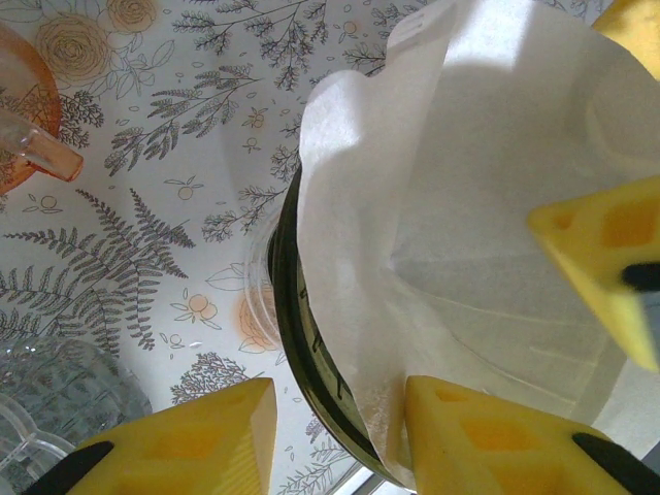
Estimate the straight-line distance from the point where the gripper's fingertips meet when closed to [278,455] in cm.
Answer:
18.3

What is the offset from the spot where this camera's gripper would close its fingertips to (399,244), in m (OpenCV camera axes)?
(0.017, -0.035, 0.021)

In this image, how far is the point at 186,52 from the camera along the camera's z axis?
0.814 feet

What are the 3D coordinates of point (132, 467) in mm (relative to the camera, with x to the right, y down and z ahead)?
(-29, 32, 58)

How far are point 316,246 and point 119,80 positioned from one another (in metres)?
0.22

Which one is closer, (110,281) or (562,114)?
(562,114)

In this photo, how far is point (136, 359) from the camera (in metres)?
0.23

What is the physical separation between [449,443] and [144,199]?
0.738 feet

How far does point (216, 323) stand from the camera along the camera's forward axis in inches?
9.54

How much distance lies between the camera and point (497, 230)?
0.12 meters

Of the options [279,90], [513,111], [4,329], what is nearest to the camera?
[513,111]

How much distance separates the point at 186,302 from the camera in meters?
0.24

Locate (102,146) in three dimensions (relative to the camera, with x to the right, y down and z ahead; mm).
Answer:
(-135, -59, 232)

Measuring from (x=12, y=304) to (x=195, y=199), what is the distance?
11.2 cm

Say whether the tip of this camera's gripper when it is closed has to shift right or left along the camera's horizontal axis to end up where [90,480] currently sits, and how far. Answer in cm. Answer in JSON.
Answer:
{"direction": "left", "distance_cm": 3.5}

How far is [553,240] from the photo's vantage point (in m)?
0.09

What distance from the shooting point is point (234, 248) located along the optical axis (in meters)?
0.25

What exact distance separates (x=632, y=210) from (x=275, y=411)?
3.35 inches

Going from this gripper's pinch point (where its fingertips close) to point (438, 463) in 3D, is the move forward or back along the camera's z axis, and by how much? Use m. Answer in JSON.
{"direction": "back", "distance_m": 0.027}

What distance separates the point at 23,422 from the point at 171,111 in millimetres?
180

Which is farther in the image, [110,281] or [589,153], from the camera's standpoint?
[110,281]

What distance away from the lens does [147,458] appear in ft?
0.20

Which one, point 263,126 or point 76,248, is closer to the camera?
point 76,248

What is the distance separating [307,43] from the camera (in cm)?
26.8

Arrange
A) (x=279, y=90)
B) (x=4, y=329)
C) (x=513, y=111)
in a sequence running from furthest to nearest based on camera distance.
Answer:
1. (x=279, y=90)
2. (x=4, y=329)
3. (x=513, y=111)

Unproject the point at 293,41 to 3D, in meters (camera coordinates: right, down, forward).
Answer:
(-0.027, -0.138, 0.266)

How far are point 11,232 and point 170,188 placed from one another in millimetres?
86
